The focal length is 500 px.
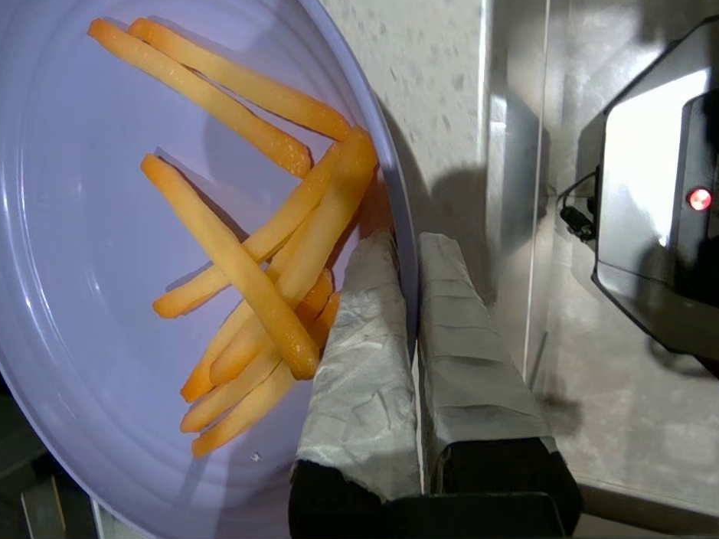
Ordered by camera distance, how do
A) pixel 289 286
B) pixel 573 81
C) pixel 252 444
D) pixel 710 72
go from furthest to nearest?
pixel 573 81
pixel 710 72
pixel 252 444
pixel 289 286

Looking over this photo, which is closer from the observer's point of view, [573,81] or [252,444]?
[252,444]

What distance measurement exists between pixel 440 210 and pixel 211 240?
8.8 cm

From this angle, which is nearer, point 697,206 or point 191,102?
point 191,102

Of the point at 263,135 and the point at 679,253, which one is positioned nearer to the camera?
the point at 263,135

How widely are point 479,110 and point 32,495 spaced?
0.27 metres

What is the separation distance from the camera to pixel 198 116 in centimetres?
17.2

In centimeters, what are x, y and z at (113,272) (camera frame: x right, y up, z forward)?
(-10.3, -0.2, 20.6)

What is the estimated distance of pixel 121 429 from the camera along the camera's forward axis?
0.669 ft

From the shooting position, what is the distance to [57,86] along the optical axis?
0.613ft

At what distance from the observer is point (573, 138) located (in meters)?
0.91

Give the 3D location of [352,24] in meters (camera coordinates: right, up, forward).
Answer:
(-0.003, 0.095, 0.194)

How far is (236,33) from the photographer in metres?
0.16

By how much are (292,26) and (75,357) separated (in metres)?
0.16

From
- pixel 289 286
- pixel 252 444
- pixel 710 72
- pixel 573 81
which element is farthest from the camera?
pixel 573 81

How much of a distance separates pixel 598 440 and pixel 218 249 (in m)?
1.05

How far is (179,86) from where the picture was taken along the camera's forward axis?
0.17 m

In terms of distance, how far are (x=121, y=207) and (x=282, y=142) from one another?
0.09 metres

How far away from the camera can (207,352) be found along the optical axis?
0.608ft

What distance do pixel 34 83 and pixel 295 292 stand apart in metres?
0.14

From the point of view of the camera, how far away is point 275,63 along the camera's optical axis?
0.15m

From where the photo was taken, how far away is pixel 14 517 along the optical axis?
9.02 inches

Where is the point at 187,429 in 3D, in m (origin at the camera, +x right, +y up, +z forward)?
(-0.067, -0.063, 0.192)
